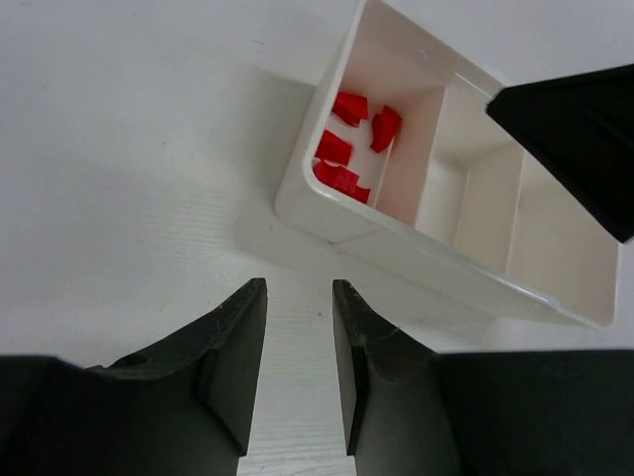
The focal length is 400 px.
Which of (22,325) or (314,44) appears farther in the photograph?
(314,44)

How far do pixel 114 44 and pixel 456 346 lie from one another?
0.34 metres

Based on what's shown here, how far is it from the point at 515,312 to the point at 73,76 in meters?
0.36

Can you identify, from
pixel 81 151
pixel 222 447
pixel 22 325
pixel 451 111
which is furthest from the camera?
pixel 451 111

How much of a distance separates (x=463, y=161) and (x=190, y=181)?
0.791ft

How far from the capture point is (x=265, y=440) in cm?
26.2

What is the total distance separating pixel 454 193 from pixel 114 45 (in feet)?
0.95

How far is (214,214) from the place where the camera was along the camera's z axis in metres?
0.27

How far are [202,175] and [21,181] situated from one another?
103 millimetres

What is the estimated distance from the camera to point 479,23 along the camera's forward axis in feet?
1.38

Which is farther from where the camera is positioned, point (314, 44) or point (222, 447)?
point (314, 44)

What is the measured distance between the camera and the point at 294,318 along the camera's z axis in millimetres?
285

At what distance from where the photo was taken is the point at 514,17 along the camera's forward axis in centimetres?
44.8

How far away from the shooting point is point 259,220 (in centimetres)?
28.6

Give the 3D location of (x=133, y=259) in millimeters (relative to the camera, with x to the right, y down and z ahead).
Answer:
(-115, 13, 249)

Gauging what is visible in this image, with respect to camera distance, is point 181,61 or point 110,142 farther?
point 181,61

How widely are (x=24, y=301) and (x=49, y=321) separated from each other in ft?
0.06

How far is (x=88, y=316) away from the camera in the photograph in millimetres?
234

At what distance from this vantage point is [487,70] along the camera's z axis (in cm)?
27.2

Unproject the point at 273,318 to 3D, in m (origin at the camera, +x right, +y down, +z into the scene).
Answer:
(-0.030, 0.056, 0.279)

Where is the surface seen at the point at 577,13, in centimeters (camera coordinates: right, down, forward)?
(33.1, -28.4, 50.2)

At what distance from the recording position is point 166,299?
0.25 m

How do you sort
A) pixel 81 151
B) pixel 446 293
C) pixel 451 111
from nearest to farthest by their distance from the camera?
pixel 81 151, pixel 451 111, pixel 446 293
